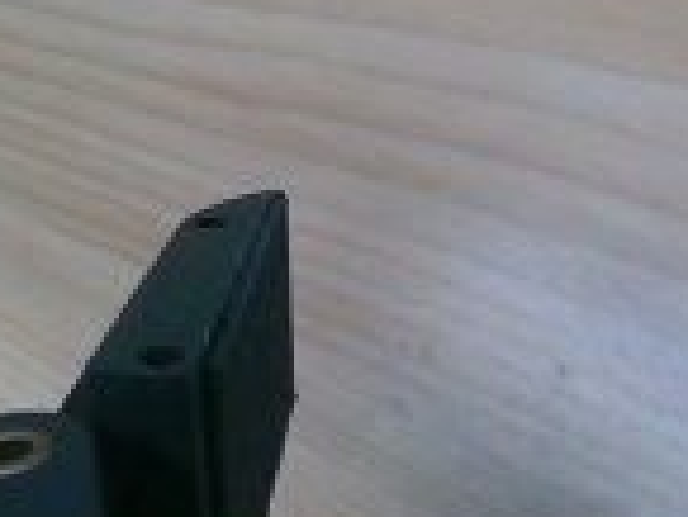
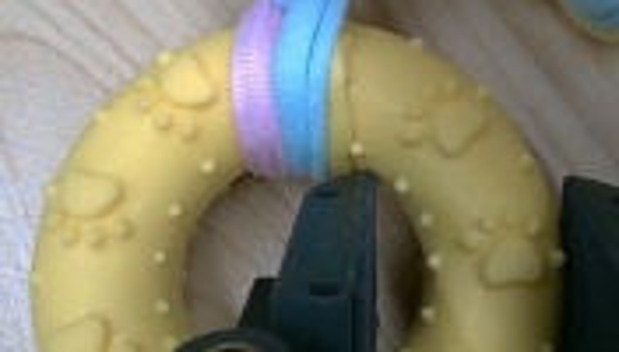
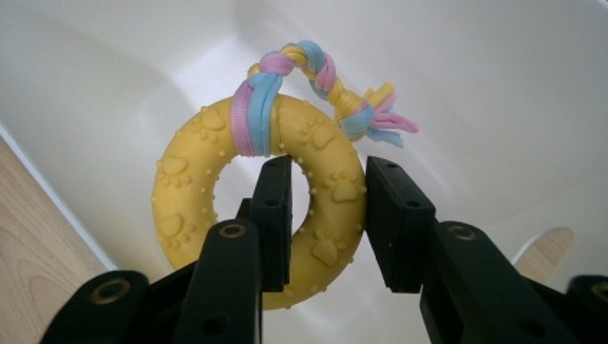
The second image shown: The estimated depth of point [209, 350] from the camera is 2.8 inches.
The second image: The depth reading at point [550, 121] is 4.6 inches.
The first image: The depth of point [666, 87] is 6.4 inches.
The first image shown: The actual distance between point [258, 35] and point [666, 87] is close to 2.7 inches.
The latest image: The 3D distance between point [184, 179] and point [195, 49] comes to 7.5 inches.
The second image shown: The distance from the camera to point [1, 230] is 4.8 inches.
